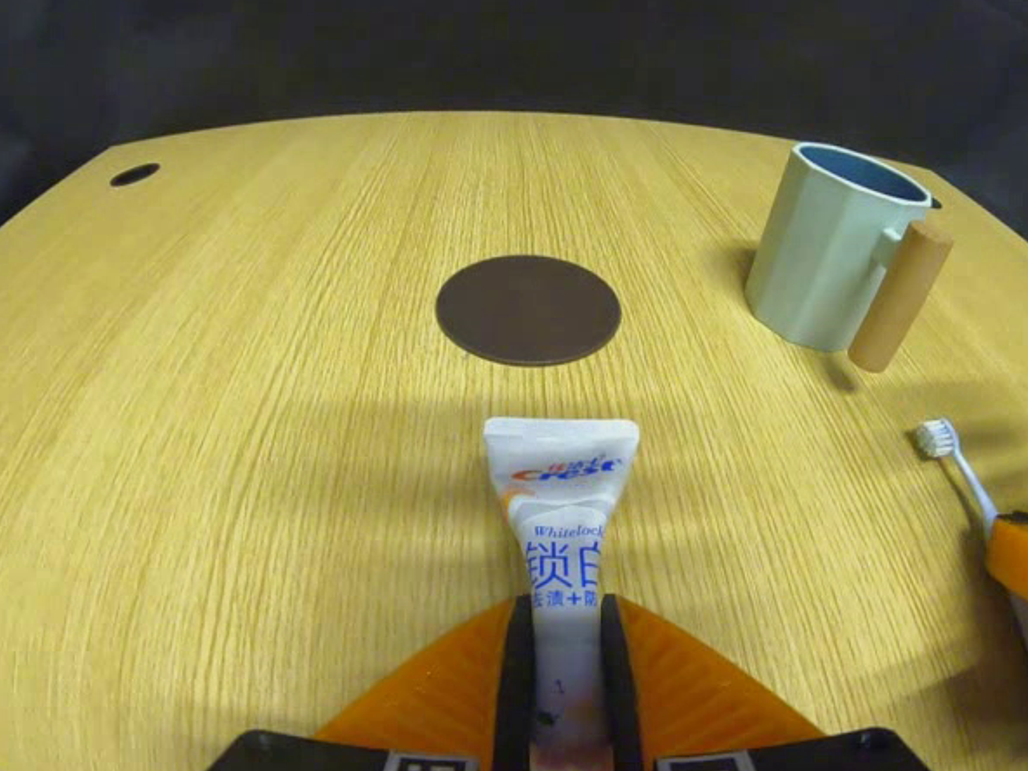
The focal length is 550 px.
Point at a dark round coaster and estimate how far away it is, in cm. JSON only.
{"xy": [527, 309], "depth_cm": 27.0}
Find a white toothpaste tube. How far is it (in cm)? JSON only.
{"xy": [561, 499], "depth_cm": 15.3}
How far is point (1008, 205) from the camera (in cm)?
57.7
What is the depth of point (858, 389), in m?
0.252
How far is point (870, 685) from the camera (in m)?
0.142
